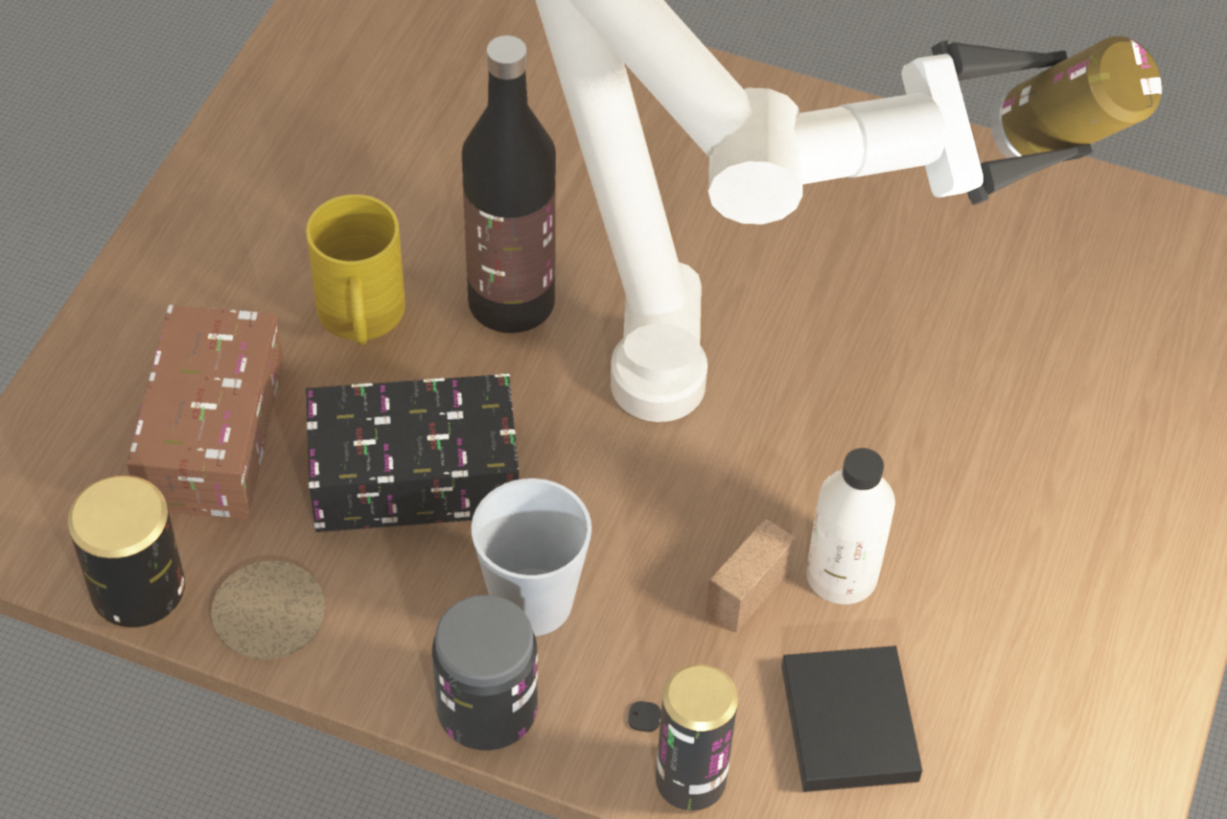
Q: which one is more distant the can near column 127, row 550 or pixel column 102, row 232
A: Given the can near column 127, row 550 and pixel column 102, row 232, the farther one from the lens is pixel column 102, row 232.
Q: Given pixel column 104, row 55 and the mug near column 357, row 286, return the one farther from the camera.
A: Between the mug near column 357, row 286 and pixel column 104, row 55, the one that lies farther from the camera is pixel column 104, row 55.
Q: Tell me the distance between the camera and the box near column 850, row 718. (Unit: metres)
A: Looking through the camera, the box near column 850, row 718 is about 1.67 m away.
Q: Measure the straight-line distance from the key near column 644, row 716 to the can near column 127, row 550. (Unit: metres)
A: The distance separating the key near column 644, row 716 and the can near column 127, row 550 is roughly 0.41 m.
